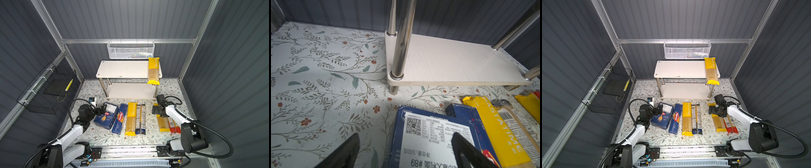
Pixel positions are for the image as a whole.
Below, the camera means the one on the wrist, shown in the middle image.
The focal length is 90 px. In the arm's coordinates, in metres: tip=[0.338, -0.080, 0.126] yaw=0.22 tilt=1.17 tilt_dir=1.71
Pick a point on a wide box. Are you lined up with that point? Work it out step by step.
Wide box: pixel (431, 130)
Going straight down, the gripper lands at: (399, 145)
Offset right in the image ≈ 0.047 m
Offset up in the image ≈ 0.019 m
Image right, in the arm's axes = (cos(yaw), sin(yaw)) = (cos(0.22), sin(0.22)) = (0.976, 0.218)
Image up, in the arm's axes = (-sin(yaw), cos(yaw)) = (-0.218, 0.976)
Move = offset right × image right + offset up × image up = 0.047 × (0.976, 0.218) + 0.019 × (-0.218, 0.976) = (0.042, 0.029) m
Goal = tip + move = (0.338, -0.080) + (0.042, 0.029) = (0.380, -0.051) m
Length of the move = √(0.042² + 0.029²) = 0.051 m
Lined up (within 0.02 m)? 0.051 ≥ 0.02, so no
